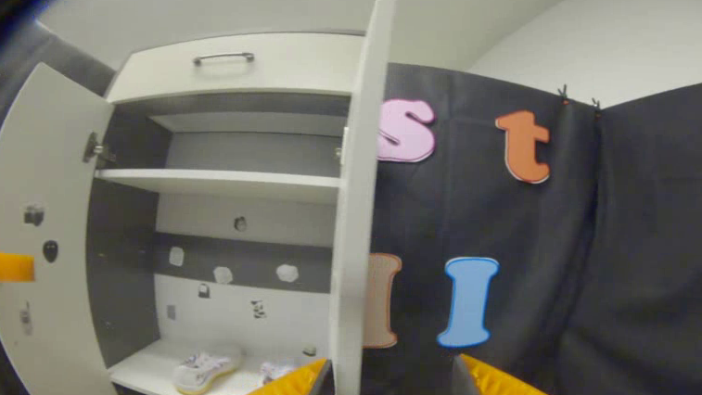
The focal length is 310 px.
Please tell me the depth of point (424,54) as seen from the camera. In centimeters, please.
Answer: I'd say 189.9 cm.
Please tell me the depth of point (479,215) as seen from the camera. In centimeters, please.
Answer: Estimated at 72.8 cm.
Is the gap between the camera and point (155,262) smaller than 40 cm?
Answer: no
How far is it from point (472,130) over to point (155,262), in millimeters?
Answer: That's roughly 955 mm.
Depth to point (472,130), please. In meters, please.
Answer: Roughly 0.780 m from the viewpoint.
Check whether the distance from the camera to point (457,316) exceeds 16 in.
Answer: yes
